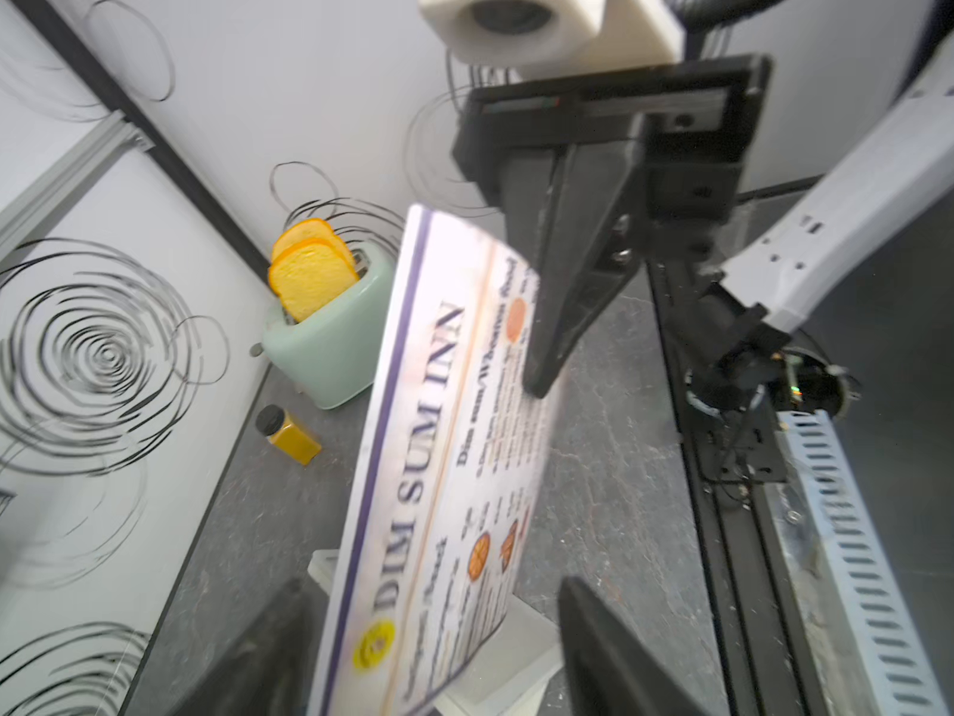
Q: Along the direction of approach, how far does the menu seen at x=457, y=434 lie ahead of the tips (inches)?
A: Looks like 1.4in.
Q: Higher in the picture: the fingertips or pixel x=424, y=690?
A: The fingertips are higher in the picture.
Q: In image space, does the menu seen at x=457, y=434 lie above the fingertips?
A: Yes.
